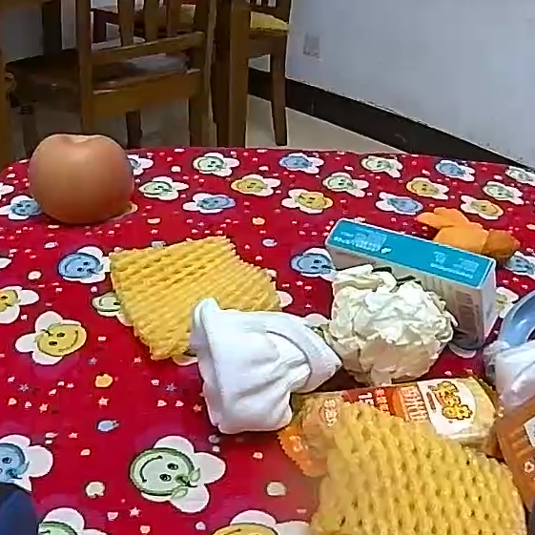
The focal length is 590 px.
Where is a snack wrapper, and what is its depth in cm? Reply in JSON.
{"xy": [418, 405], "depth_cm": 24.4}
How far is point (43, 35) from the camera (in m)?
2.144
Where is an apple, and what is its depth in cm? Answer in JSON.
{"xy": [80, 178], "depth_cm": 37.6}
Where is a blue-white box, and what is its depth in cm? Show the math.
Location: (413, 260)
Edges: (355, 220), (494, 319)
Size in pixels = √((494 - 355)² + (319 - 220)²) = 171 px
True size ≈ 8.9 cm
Depth = focal length × true size / size in pixels = 590 × 8.9 / 171 = 30.7 cm
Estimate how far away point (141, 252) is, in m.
0.327
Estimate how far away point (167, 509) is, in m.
0.219
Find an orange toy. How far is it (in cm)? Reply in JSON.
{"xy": [472, 233], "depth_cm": 36.4}
